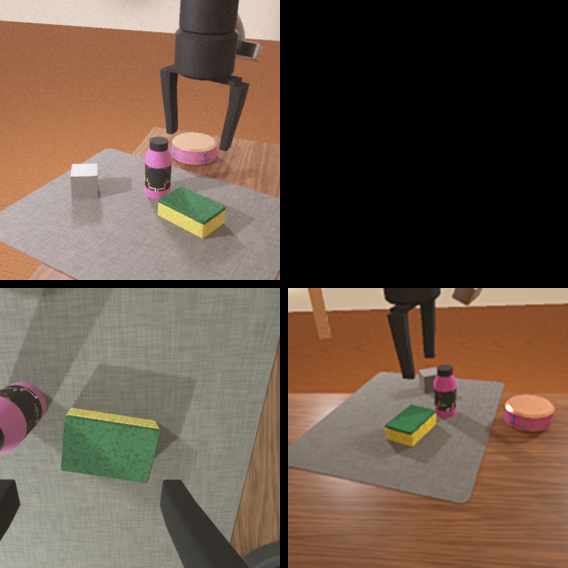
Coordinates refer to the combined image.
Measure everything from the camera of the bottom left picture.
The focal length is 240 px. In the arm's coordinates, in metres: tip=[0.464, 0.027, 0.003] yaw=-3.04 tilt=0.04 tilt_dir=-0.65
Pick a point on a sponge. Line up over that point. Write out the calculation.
Sponge: pixel (109, 445)
Going straight down, the gripper lands at: (100, 431)
Gap right in the image ≈ 0.009 m
Gap up in the image ≈ -0.014 m
Image right, in the arm's axes = (cos(yaw), sin(yaw)) = (cos(-3.04), sin(-3.04)) = (-0.995, -0.101)
Image up, in the arm's axes = (-sin(yaw), cos(yaw)) = (0.101, -0.995)
Move = gap right × image right + gap up × image up = 0.009 × (-0.995, -0.101) + (-0.014) × (0.101, -0.995) = (-0.010, 0.013) m
Target = tip + move = (0.464, 0.027) + (-0.010, 0.013) = (0.454, 0.040) m
Length of the move = √((-0.010)² + 0.013²) = 0.016 m
Already lined up (within 0.02 m)? 0.016 < 0.02, so yes
